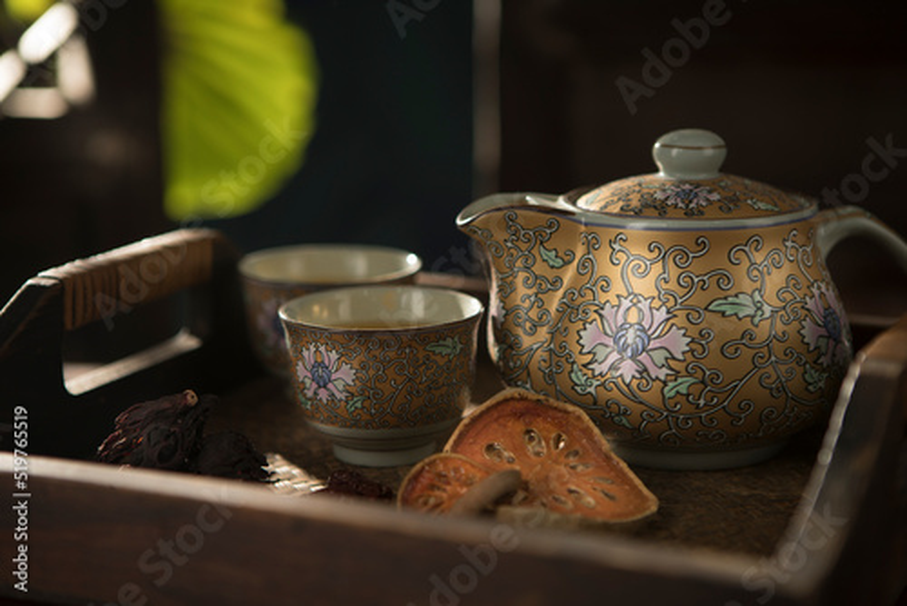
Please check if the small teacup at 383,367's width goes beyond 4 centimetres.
Yes.
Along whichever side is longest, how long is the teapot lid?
around 8.4 centimetres
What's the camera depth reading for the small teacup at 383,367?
About 57.2 centimetres from the camera.
